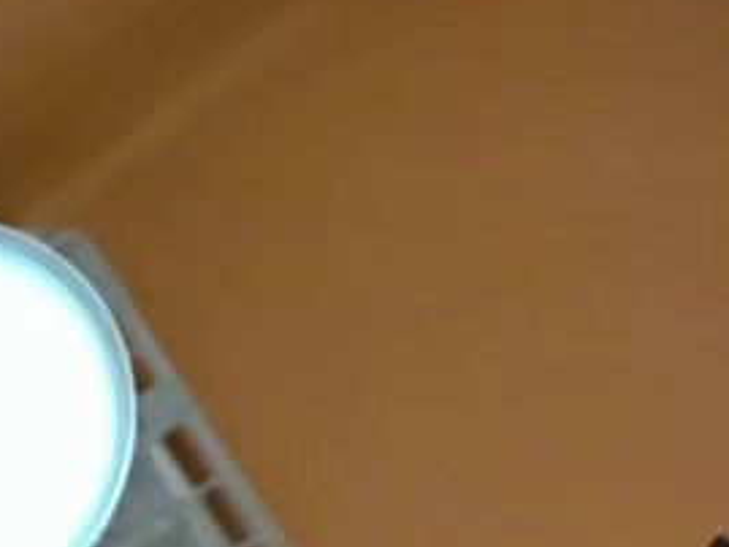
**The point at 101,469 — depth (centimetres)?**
40.4 centimetres

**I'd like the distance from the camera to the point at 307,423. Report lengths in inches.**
27.2 inches

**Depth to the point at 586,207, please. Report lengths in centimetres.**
65.2 centimetres

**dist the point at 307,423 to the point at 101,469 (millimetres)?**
298 millimetres

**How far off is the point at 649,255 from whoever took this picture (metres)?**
0.643 metres

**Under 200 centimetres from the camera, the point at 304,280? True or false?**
true

